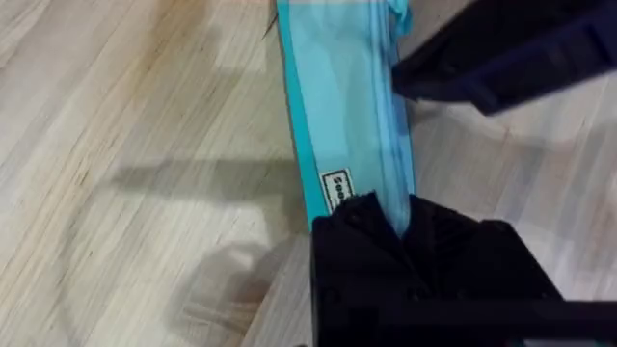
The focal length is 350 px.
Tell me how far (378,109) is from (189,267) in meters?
0.165

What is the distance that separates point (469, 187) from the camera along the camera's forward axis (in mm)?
284

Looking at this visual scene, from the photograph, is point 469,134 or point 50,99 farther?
point 469,134

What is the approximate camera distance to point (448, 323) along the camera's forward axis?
3.96 inches

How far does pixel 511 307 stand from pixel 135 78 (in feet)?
0.842

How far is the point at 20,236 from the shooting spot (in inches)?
8.94

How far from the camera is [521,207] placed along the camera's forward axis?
0.290 m

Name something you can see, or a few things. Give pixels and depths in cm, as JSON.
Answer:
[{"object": "fabric", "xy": [352, 107], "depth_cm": 19.0}]

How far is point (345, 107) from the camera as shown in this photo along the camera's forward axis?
19.5 centimetres

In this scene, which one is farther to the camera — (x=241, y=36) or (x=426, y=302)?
(x=241, y=36)

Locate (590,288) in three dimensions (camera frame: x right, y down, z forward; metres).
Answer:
(0.237, 0.093, 0.293)

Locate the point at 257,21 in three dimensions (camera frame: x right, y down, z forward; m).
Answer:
(-0.036, -0.118, 0.268)

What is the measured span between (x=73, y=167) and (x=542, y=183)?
1.183 ft

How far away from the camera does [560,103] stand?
0.306m

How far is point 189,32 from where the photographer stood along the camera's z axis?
0.848 ft

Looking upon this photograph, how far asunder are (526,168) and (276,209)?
213 millimetres

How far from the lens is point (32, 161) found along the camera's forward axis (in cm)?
23.3

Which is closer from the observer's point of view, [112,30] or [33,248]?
[33,248]
